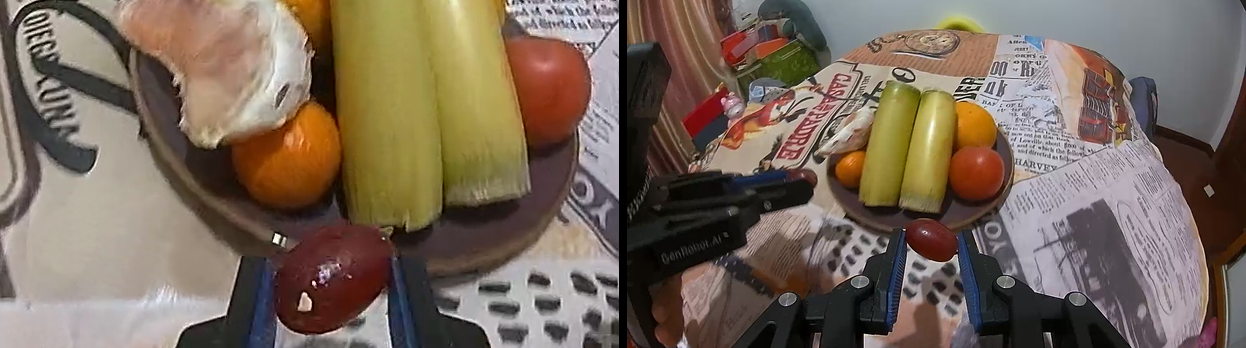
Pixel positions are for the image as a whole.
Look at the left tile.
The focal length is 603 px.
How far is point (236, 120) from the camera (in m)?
0.169
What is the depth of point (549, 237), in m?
0.233
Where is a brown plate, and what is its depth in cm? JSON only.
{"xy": [490, 242], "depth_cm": 20.8}
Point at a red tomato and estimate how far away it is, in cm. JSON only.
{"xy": [549, 86], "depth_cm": 22.9}
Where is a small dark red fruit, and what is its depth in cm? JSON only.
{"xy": [332, 277], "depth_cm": 11.5}
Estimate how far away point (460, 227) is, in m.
0.216
